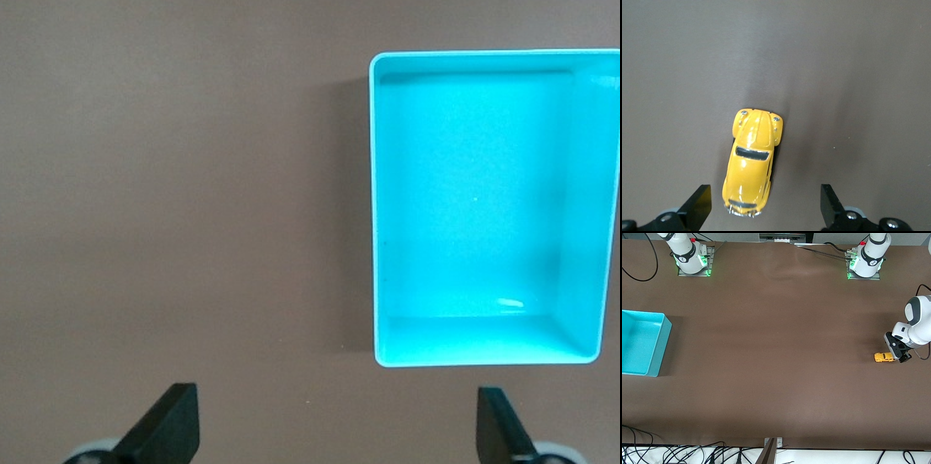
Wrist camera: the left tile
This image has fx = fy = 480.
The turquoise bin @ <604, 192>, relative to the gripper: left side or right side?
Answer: Easy: right.
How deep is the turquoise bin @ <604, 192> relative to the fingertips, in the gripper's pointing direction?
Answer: 0.307 metres.
